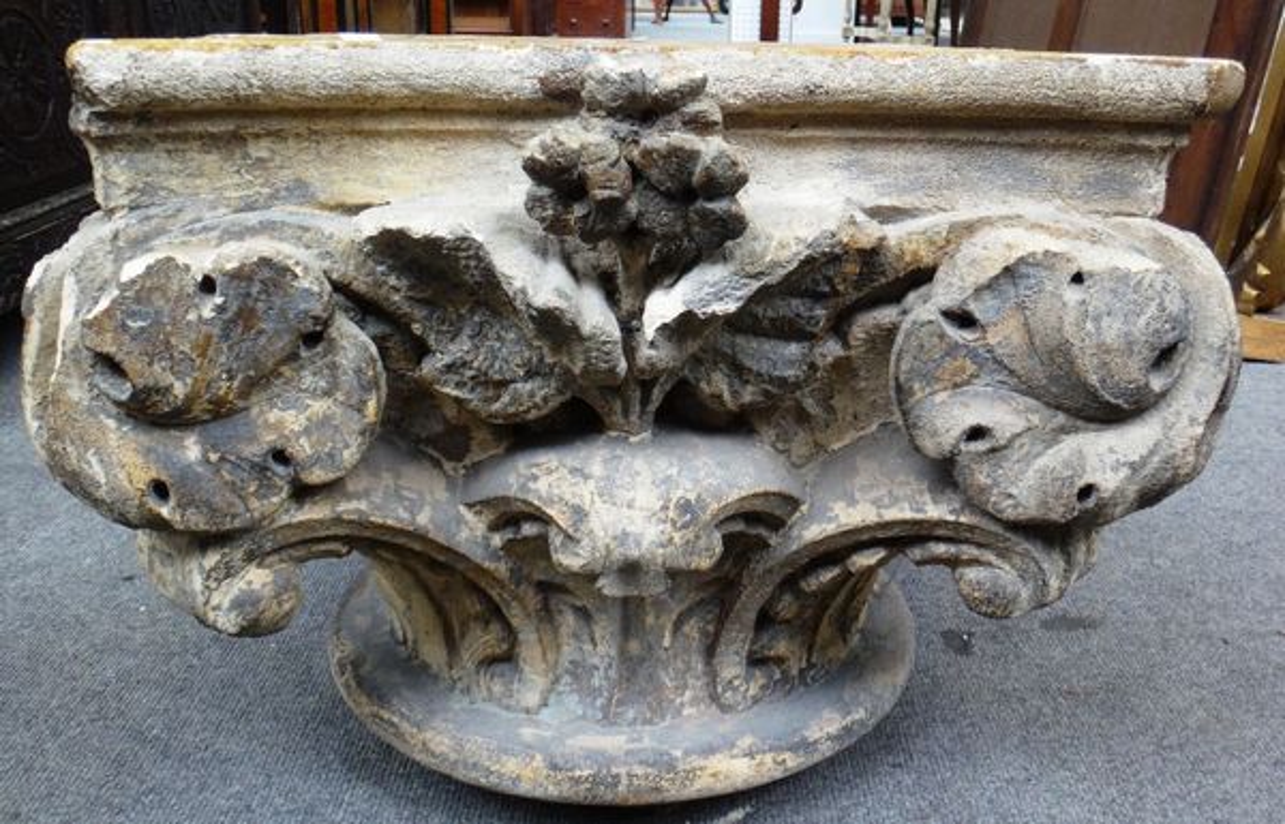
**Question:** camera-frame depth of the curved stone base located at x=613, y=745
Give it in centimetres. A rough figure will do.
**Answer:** It's about 93 cm away.

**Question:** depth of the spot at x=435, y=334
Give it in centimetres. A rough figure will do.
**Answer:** It's about 83 cm away.

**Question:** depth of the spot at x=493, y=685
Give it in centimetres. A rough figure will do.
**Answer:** It's about 97 cm away.

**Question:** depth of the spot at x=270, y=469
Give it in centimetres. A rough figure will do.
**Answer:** It's about 82 cm away.

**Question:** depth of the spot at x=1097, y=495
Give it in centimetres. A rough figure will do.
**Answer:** It's about 85 cm away.

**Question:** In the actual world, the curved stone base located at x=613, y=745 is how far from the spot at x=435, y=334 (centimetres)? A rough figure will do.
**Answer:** I get 24 cm.

